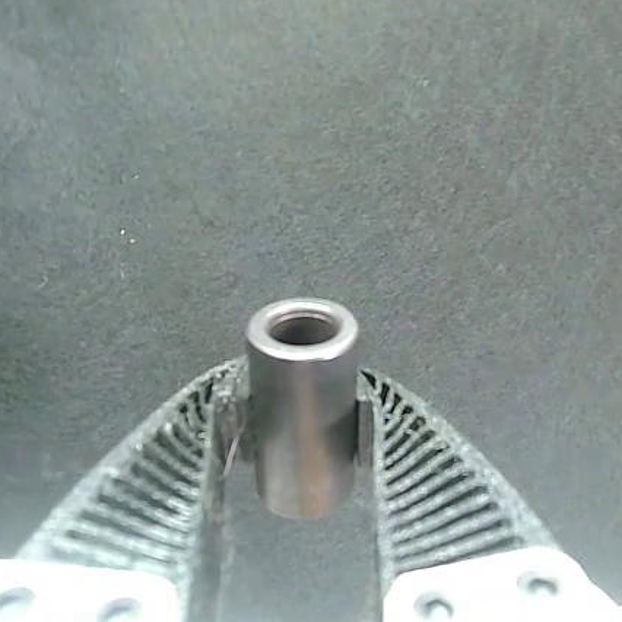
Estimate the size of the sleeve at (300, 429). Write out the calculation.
Actual span ≈ 4.1 cm
Opposite edges: (299, 517), (303, 298)
Apparent span = sqrt((303 - 299)^2 + (517 - 298)^2) = 219 px
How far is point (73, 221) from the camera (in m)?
0.215
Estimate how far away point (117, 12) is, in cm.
23.8
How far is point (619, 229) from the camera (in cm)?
29.6
